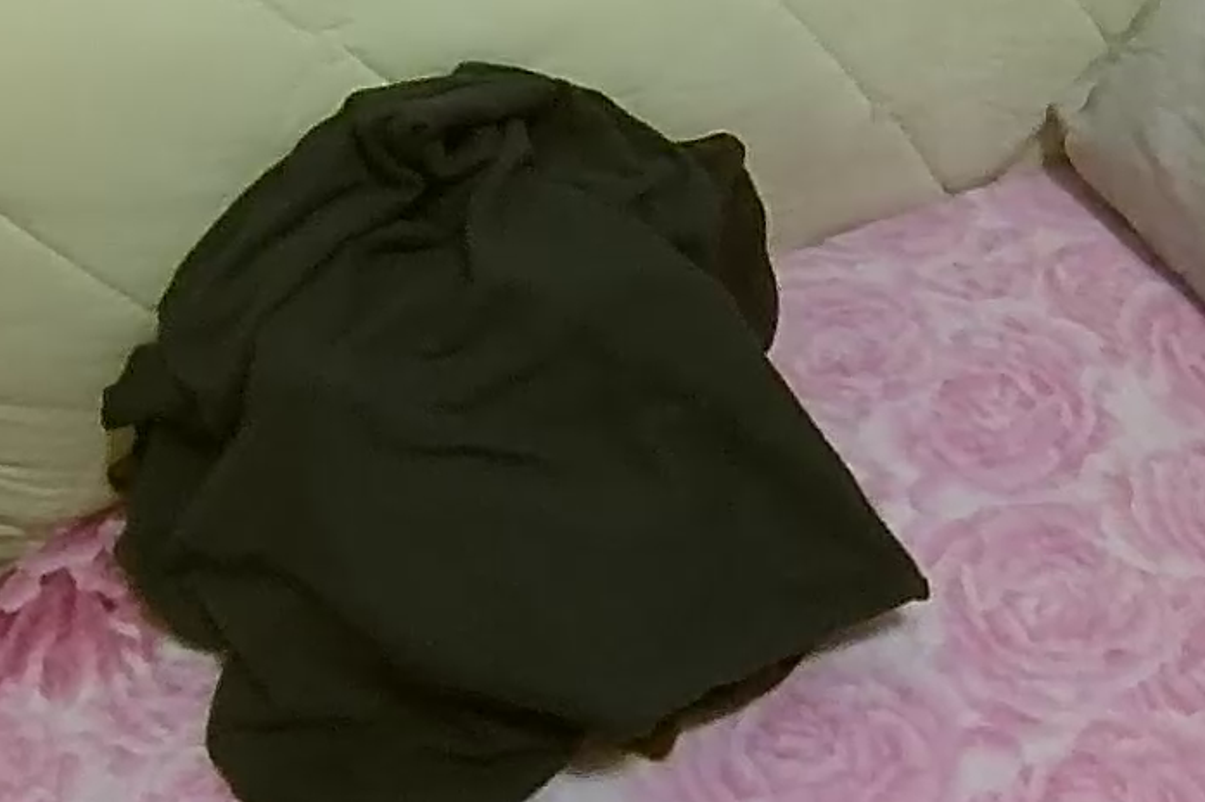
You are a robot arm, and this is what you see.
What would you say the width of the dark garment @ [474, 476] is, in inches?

13.0

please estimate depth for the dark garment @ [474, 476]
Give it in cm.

51.6

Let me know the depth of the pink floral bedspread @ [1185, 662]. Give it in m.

0.495

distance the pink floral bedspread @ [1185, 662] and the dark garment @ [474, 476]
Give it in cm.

30.9

